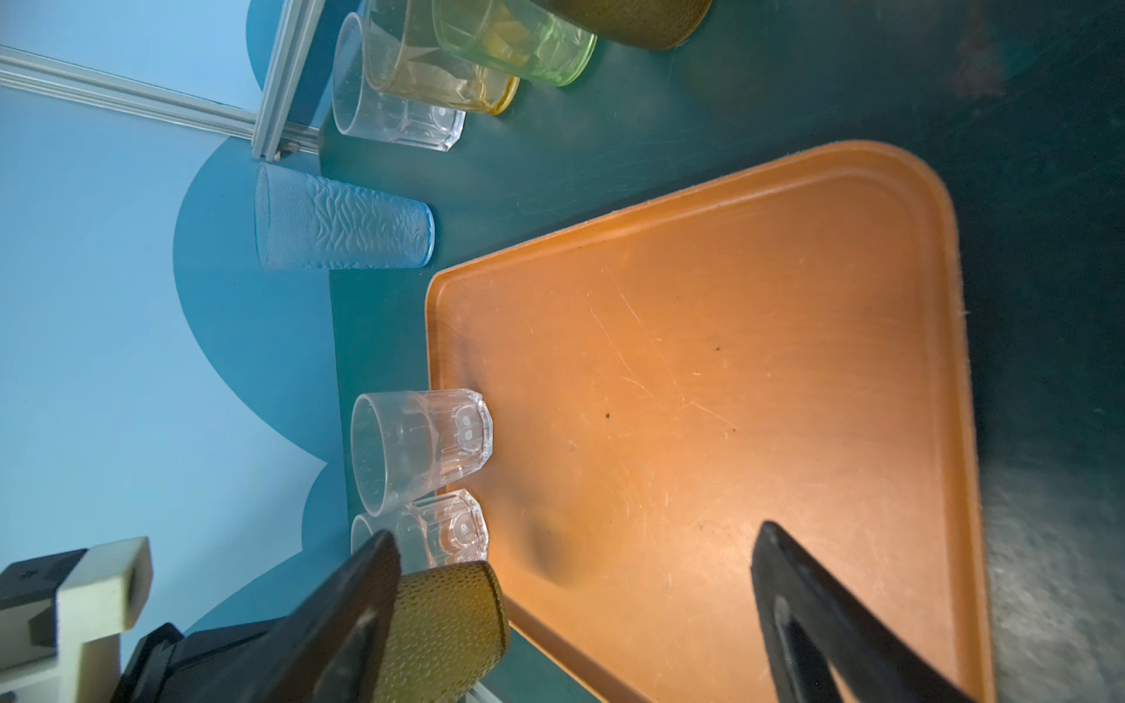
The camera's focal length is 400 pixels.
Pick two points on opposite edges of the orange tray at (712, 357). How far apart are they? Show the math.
Physical span ≈ 28.7 cm
Opposite edges: (492, 457), (972, 417)
Apparent span = sqrt((972 - 492)^2 + (457 - 417)^2) = 482 px
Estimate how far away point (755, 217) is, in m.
0.177
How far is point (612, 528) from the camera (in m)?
0.242
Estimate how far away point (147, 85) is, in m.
0.580
